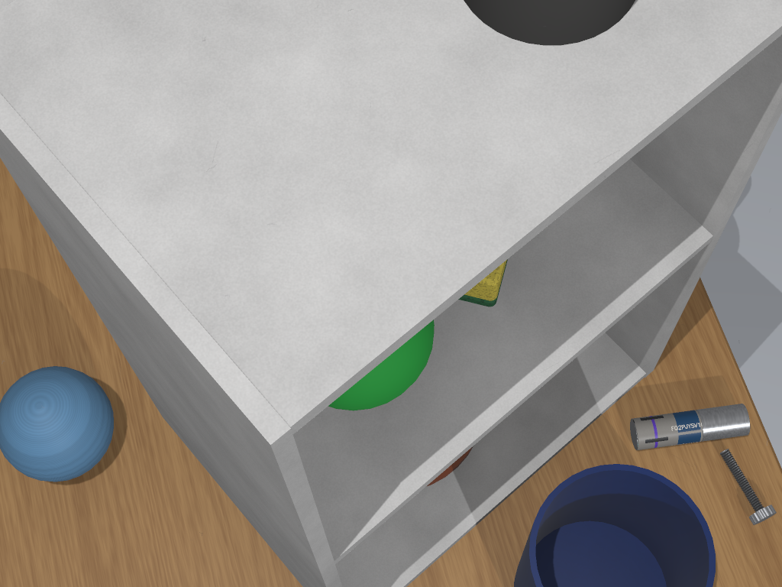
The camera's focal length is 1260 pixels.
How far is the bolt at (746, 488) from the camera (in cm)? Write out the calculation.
Physical span ~ 4.4 cm
Edges: (724, 450), (765, 519)
Span in the image = sqrt((765 - 724)**2 + (519 - 450)**2) = 80 px
Distance from the camera = focal length * physical span / span in the image = 1260 * 4.4 / 80 = 69.3 cm
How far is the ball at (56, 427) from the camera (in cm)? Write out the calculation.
Physical span ~ 6.3 cm
Edges: (56, 366), (56, 481)
Span in the image = 481 - 366 = 115 px
Distance from the camera = focal length * physical span / span in the image = 1260 * 6.3 / 115 = 69.0 cm
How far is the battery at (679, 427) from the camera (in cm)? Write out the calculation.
Physical span ~ 6.7 cm
Edges: (630, 434), (748, 418)
Span in the image = sqrt((748 - 630)**2 + (434 - 418)**2) = 119 px
Distance from the camera = focal length * physical span / span in the image = 1260 * 6.7 / 119 = 70.9 cm
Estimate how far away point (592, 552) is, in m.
0.701
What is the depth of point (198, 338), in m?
0.355
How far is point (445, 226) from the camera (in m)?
0.367
